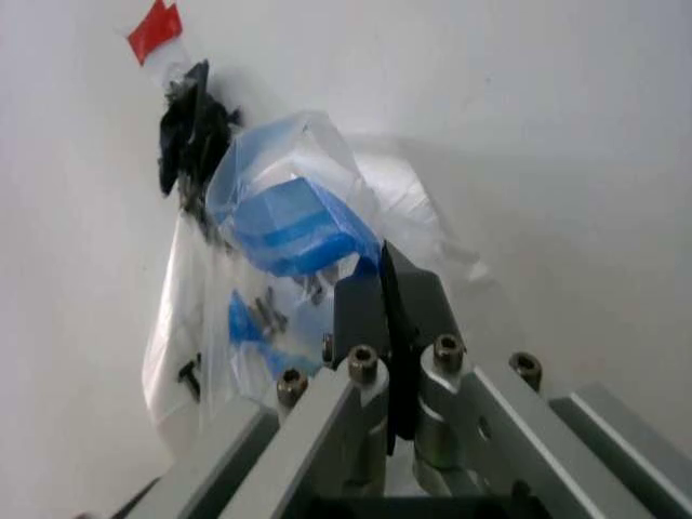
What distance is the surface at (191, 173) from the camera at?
about 12.6 in
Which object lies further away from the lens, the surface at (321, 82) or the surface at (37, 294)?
the surface at (37, 294)
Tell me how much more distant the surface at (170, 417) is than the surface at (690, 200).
about 4.0 in
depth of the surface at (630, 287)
about 10.9 in
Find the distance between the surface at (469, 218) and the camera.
about 11.7 in
